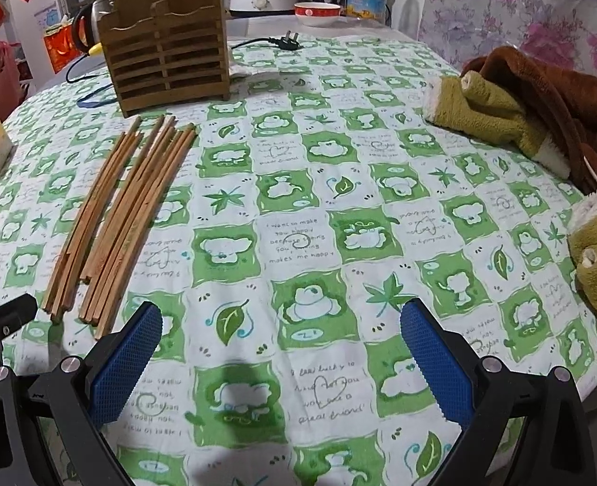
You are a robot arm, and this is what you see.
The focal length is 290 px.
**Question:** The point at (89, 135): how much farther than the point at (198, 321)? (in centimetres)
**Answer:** About 12 cm

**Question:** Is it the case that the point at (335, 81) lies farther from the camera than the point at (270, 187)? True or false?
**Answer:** True

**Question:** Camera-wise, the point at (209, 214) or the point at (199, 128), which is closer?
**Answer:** The point at (209, 214)

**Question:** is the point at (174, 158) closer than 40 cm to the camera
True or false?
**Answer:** True

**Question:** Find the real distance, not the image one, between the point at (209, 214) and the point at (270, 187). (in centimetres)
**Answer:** About 5 cm

